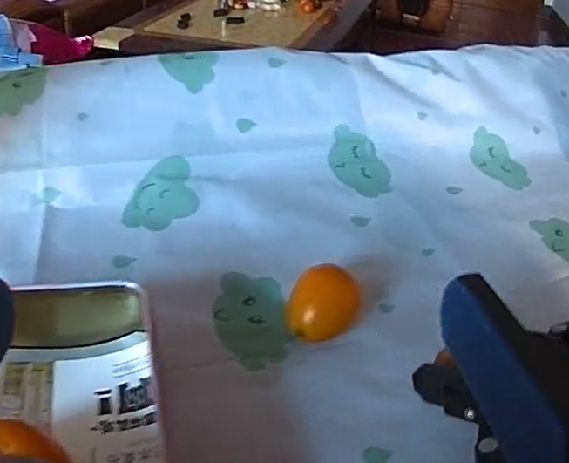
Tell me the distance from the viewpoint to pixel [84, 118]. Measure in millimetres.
~355mm

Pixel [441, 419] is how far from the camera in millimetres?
~227mm

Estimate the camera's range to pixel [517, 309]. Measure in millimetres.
~283mm

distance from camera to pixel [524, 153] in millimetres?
~422mm

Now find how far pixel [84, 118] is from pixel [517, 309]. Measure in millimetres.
~311mm

